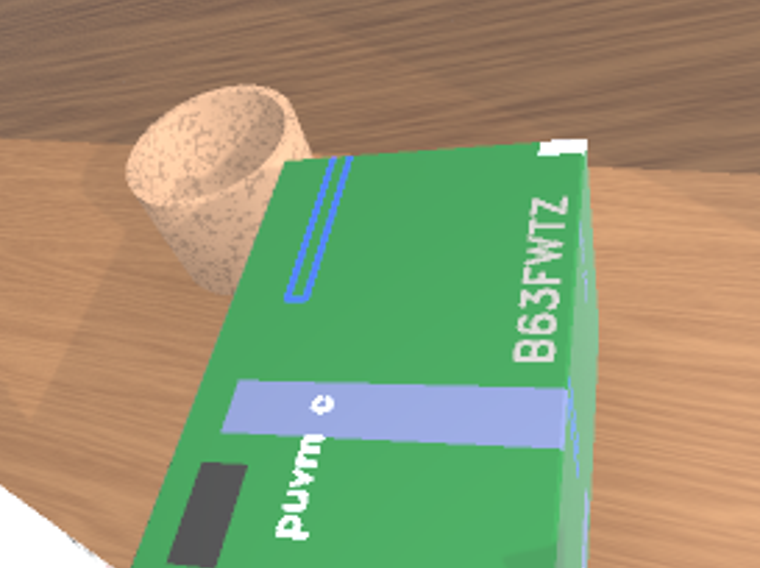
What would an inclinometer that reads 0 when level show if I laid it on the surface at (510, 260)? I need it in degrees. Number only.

0

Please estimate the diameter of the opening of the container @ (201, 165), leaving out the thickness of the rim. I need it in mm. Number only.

61

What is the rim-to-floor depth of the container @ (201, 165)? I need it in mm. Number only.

48

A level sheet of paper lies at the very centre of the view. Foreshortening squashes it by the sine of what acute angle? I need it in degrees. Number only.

46

